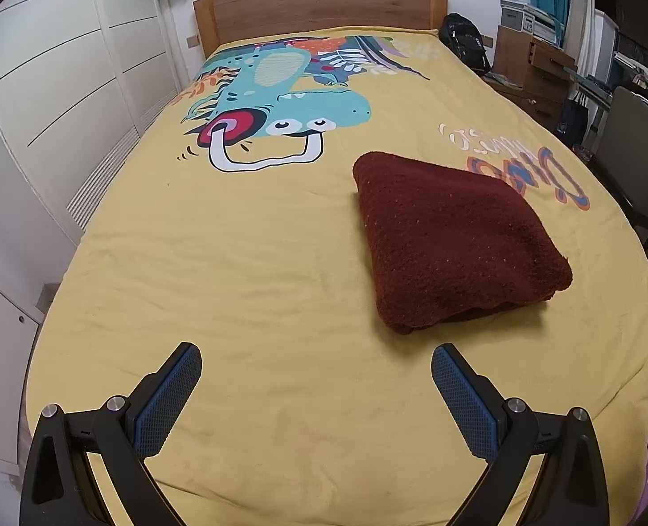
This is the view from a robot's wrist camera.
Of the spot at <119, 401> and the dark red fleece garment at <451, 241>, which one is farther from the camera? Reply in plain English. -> It would be the dark red fleece garment at <451, 241>.
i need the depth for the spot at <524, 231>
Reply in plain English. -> About 27.3 cm.
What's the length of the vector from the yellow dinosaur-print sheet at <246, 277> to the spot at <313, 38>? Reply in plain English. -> It's about 144.4 cm.
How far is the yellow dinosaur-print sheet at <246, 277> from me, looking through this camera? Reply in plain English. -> I'd say 35.1 cm.
